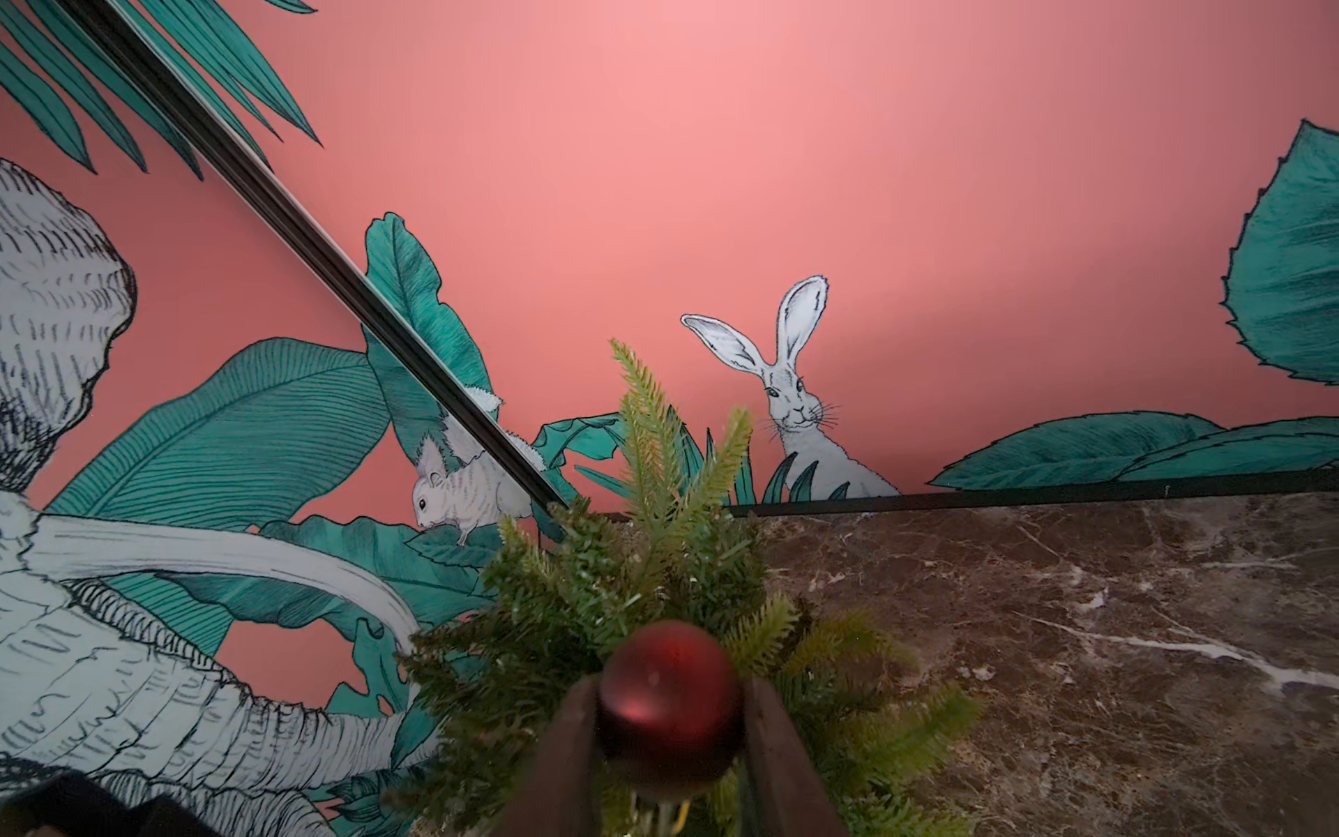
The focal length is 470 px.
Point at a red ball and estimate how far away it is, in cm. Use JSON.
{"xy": [671, 690], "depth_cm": 7.8}
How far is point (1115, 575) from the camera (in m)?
0.404
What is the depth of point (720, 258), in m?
0.466
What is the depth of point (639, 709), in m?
0.077
